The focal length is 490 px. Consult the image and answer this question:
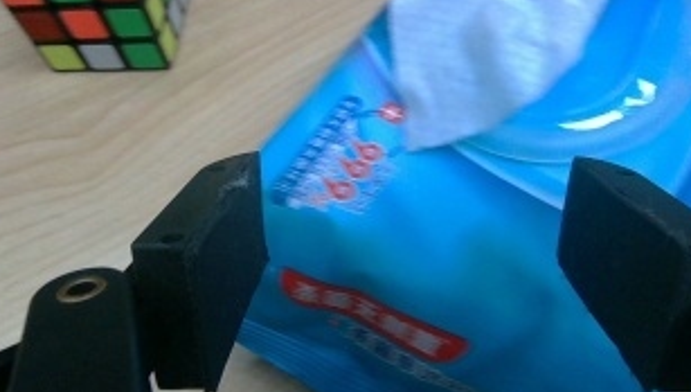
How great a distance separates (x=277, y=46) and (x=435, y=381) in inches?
6.93

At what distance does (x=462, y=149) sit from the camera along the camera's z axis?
0.425 feet

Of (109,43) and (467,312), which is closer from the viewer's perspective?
(467,312)

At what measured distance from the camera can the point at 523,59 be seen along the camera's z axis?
4.91 inches

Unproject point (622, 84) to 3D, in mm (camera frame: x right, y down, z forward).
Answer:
(79, -32, 133)

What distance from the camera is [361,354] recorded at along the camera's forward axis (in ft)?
0.428

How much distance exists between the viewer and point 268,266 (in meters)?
0.128

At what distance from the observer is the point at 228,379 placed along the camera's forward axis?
0.163m

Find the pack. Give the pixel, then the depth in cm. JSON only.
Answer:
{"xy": [455, 275], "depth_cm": 11.9}

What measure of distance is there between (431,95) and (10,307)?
0.163 m

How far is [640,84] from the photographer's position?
13.2cm

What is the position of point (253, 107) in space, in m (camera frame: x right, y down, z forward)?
(-0.041, -0.040, 0.220)

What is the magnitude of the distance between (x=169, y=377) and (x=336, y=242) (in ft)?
0.183

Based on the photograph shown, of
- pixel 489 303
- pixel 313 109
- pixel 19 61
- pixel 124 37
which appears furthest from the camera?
pixel 19 61

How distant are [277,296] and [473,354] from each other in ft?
0.168

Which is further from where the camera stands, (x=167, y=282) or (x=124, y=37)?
(x=124, y=37)

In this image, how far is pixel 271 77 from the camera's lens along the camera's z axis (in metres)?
0.229

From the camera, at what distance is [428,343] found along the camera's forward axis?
0.391 ft

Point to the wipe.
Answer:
[498,5]
